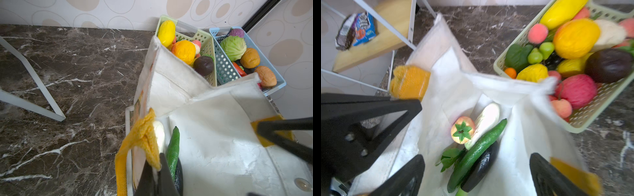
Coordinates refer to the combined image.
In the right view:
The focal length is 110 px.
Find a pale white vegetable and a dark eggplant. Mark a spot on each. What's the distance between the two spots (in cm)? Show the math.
Pale white vegetable: at (486, 118), depth ≈ 26.2 cm
Dark eggplant: at (479, 167), depth ≈ 25.4 cm
Offset across the image ≈ 10.6 cm
Depth offset = 26.2 − 25.4 = 0.8 cm
Distance = √(offset across the image² + depth offset²) = √(10.6² + 0.8²) = 10.6 cm
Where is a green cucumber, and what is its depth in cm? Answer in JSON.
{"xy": [477, 152], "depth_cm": 24.9}
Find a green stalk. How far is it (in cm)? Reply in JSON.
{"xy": [462, 130], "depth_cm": 23.6}
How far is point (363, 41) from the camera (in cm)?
30.1
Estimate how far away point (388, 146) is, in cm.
13.1
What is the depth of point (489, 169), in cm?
25.9
